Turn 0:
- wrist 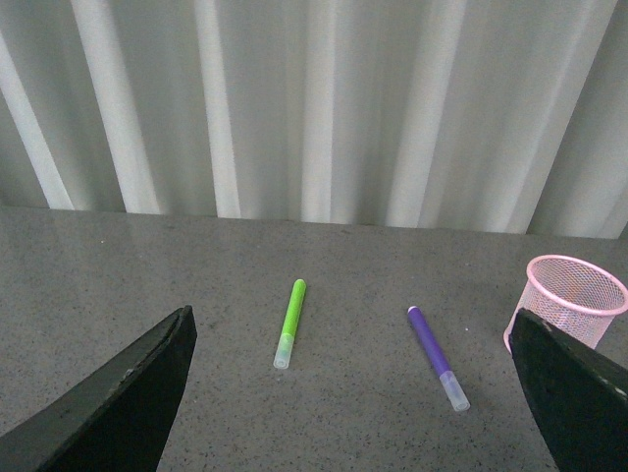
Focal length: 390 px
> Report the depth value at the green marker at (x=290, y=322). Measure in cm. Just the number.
44.3
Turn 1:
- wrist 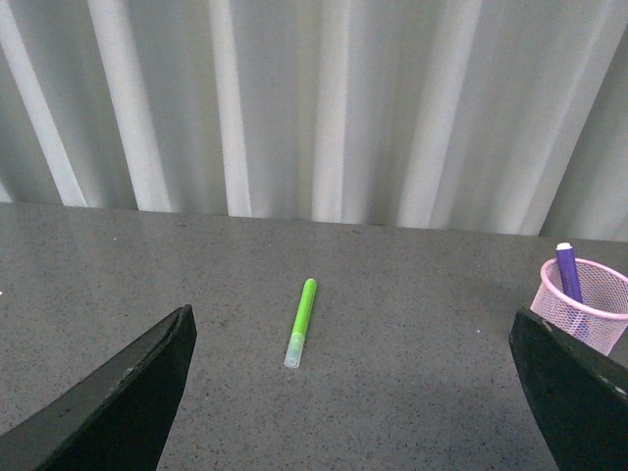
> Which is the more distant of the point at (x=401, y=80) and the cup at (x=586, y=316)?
point at (x=401, y=80)
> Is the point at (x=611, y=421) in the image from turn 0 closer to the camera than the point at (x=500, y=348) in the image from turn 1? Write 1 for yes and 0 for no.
1
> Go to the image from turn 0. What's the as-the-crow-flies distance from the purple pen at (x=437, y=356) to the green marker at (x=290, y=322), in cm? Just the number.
16.1
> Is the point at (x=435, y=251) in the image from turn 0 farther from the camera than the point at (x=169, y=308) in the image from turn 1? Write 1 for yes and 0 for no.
1
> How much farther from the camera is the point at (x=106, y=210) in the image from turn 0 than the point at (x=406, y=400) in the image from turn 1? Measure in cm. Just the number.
34.3
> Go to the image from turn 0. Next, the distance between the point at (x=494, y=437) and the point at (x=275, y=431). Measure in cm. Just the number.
19.6
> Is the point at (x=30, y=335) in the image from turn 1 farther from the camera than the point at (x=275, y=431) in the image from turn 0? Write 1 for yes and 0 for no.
1
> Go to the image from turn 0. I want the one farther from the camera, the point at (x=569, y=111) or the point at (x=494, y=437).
point at (x=569, y=111)
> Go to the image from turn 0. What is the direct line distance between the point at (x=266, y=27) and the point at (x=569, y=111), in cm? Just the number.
44.2
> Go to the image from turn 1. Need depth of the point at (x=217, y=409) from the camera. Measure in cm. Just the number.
35.7
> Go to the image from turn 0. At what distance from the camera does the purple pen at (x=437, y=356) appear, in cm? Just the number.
41.0
